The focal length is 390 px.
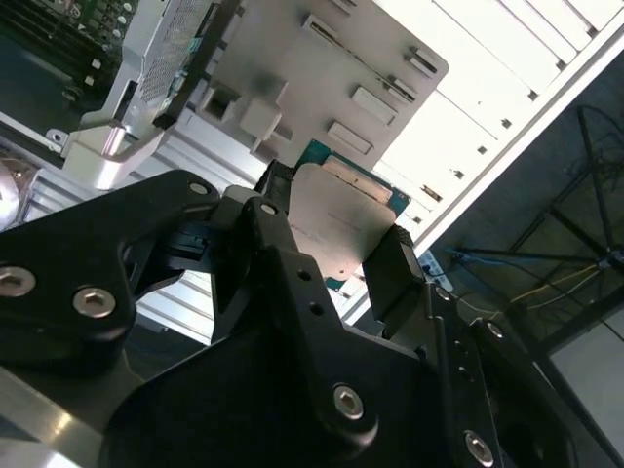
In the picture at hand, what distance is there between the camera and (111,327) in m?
0.061

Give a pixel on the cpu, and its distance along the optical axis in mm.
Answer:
[336,209], 148 mm

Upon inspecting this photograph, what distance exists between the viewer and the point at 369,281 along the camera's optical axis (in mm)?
151

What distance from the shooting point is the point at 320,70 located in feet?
1.402

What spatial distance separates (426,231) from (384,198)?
1.337 feet

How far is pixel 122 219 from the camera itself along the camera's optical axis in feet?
0.274

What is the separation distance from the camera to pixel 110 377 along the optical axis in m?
0.062

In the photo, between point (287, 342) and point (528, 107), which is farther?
point (528, 107)

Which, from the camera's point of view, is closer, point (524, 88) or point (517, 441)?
point (517, 441)

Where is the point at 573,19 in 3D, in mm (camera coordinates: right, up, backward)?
(282, 226, -409)

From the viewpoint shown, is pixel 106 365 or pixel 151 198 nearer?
pixel 106 365

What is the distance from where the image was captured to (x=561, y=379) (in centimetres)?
127.1

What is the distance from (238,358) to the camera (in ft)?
0.234

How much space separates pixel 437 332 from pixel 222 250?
2.40 inches

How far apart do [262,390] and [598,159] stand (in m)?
1.618

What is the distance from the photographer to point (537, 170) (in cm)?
132.7

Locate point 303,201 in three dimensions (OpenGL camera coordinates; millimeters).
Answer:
(-3, 11, -146)

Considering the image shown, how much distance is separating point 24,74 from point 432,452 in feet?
1.565
